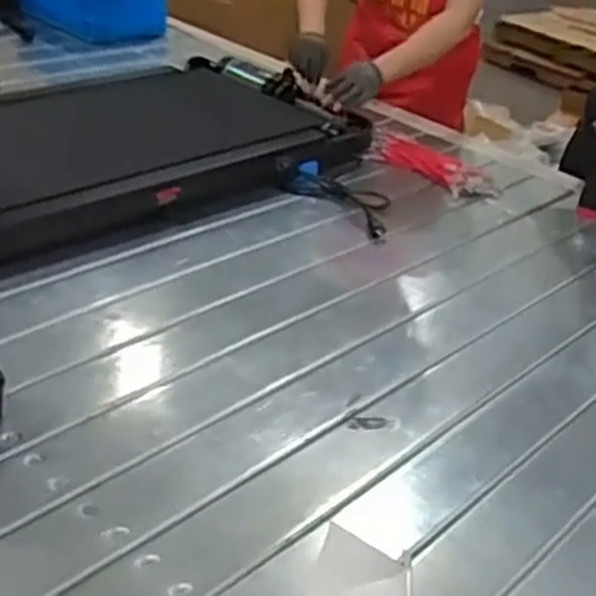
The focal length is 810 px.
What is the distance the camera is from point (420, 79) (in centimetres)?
216.7

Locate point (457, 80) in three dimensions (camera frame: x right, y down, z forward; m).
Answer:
(0.438, -0.585, 2.284)

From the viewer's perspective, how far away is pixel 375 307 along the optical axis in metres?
1.34

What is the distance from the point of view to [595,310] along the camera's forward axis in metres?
1.37

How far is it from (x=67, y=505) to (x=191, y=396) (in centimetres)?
30.7

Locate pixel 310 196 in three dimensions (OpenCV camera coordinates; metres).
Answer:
(0.027, -0.193, 1.632)

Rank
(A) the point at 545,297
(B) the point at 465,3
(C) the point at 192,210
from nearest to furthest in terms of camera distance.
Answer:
1. (A) the point at 545,297
2. (C) the point at 192,210
3. (B) the point at 465,3

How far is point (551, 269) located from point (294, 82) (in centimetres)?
86.3

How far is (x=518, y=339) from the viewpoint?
4.155 ft

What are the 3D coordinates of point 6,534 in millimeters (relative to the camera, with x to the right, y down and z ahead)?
(-296, 242, 833)

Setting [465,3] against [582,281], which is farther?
[465,3]

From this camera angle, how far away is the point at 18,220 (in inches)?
52.04

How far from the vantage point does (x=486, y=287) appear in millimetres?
1392

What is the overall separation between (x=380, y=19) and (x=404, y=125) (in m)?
0.27

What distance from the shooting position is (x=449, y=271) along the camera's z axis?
1.42m

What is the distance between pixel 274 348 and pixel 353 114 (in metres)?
0.83

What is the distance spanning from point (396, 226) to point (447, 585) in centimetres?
84.2

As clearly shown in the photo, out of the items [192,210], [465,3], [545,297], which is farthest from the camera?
[465,3]

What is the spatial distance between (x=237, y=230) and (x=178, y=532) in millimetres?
795

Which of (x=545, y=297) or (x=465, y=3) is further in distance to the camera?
(x=465, y=3)

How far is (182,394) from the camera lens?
1.13m

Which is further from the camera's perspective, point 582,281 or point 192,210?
point 192,210

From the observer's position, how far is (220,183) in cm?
160.2
